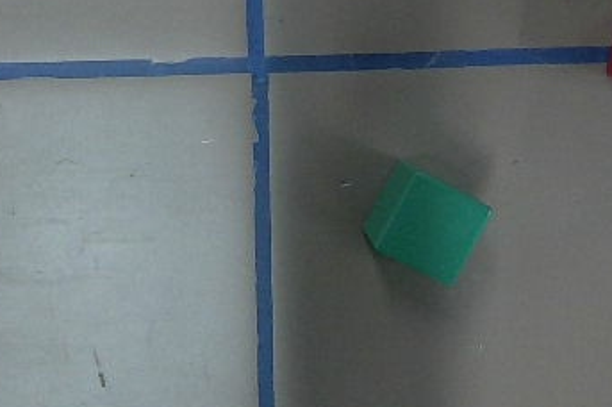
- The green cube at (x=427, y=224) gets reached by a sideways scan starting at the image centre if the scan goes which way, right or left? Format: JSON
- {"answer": "right"}
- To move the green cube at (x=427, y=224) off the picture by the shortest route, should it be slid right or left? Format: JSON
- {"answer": "right"}
